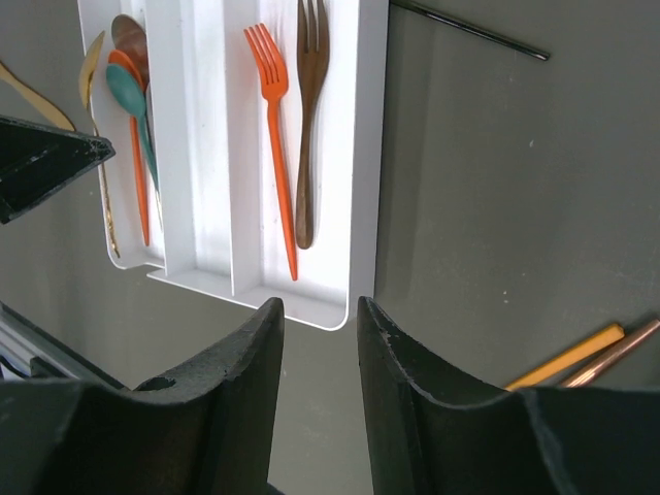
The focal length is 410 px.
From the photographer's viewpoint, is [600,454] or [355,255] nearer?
[600,454]

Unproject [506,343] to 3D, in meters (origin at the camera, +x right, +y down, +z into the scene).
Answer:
(0.106, 0.056, 0.240)

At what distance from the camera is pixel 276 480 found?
37.0 cm

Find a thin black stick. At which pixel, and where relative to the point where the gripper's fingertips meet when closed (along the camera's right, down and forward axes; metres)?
(470, 28), offset (0.081, -0.142, 0.070)

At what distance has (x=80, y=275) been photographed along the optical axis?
1.630ft

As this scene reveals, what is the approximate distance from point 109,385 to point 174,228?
0.288 metres

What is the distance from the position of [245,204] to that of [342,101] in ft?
0.342

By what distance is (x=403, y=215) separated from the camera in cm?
26.0

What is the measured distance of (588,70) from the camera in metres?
0.196

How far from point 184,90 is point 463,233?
0.254m

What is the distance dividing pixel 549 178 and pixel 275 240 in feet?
0.627

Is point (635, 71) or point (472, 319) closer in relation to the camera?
point (635, 71)

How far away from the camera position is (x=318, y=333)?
31.4 cm

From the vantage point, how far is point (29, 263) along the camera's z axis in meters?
0.573

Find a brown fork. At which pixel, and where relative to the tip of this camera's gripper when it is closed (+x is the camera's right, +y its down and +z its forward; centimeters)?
(306, 130), offset (-1.2, -10.2, 12.5)

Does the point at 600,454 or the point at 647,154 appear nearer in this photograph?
the point at 600,454

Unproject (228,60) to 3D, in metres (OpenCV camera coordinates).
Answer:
(-0.068, -0.128, 0.270)

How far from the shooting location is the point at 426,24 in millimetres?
232

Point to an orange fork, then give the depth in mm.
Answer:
[276, 145], 287 mm

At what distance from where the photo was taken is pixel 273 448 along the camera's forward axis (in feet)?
1.197
